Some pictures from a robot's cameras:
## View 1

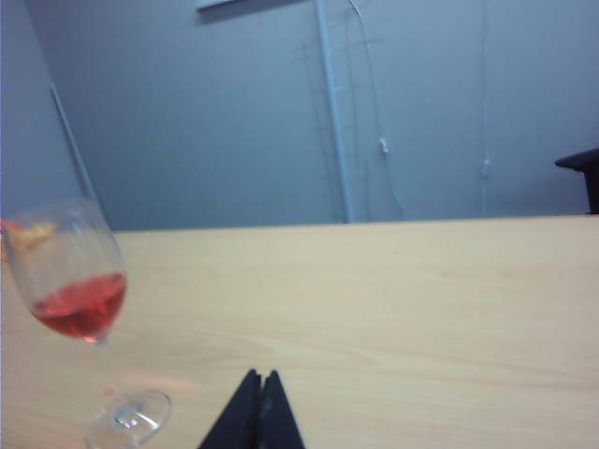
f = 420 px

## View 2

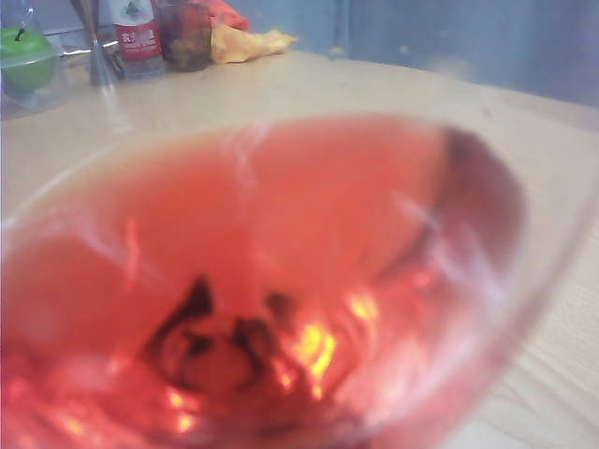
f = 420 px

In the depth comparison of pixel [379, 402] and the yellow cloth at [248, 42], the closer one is pixel [379, 402].
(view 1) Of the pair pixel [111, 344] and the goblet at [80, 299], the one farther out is pixel [111, 344].
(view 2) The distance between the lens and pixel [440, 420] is 16.6 cm.
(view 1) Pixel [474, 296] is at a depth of 47.9 cm.
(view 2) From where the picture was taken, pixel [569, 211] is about 29.0 cm away.
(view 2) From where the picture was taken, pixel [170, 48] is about 71.1 cm away.
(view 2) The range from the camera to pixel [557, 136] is 40.6 cm.
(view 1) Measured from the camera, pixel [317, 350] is 43.8 cm away.
